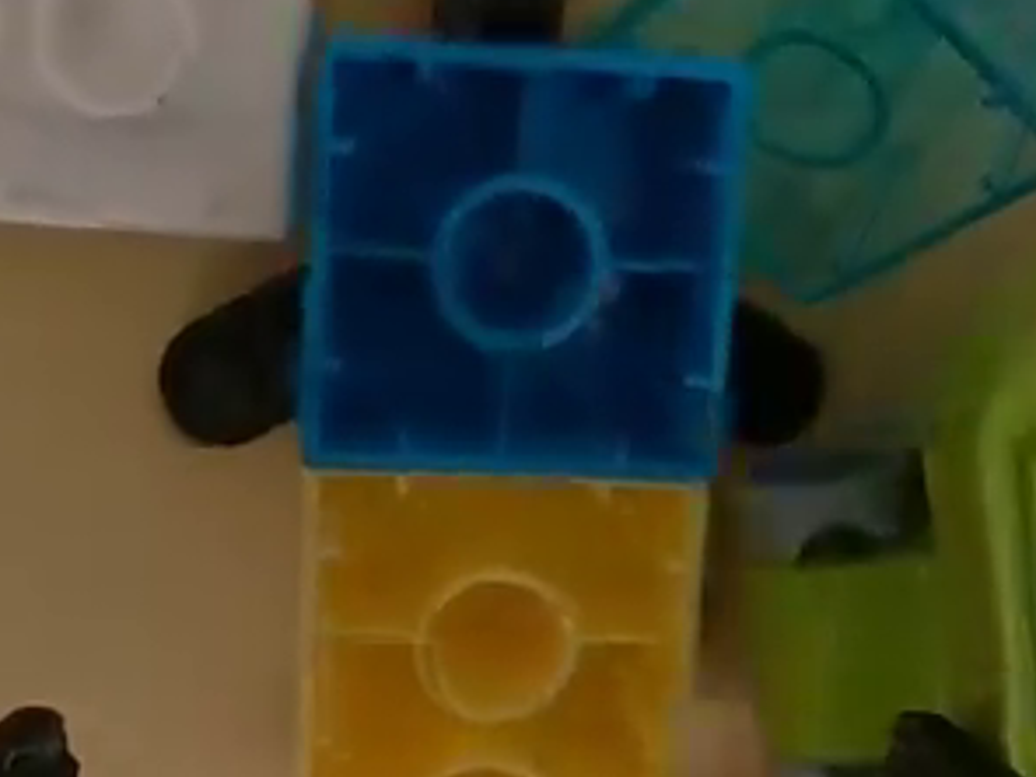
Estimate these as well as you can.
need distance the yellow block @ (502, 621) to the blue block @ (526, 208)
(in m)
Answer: 0.035 m
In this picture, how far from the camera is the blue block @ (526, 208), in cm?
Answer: 10.2 cm
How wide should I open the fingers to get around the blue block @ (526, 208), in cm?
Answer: 3.1 cm
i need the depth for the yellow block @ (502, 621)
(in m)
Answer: 0.113 m
